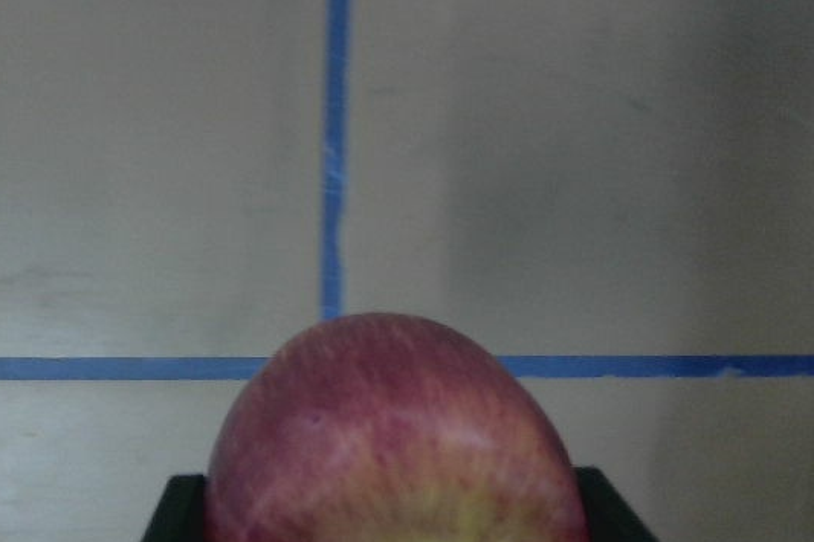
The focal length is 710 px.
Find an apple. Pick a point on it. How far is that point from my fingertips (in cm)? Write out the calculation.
Where the fingertips would meet: at (380, 498), depth ~ 16.0 cm
Apple: at (388, 472), depth ~ 13.2 cm
Ahead = object depth - fingertip depth = 13.2 - 16.0 = -2.8 cm
Right of the fingertips ~ -0.1 cm
Down from the fingertips ~ -1.5 cm
Distance = sqrt(ahead**2 + right**2 + down**2) = sqrt((-2.8)**2 + (-0.1)**2 + (-1.5)**2) = 3.2 cm
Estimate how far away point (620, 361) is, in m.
0.313
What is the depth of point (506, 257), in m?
0.308
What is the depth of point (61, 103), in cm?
29.8
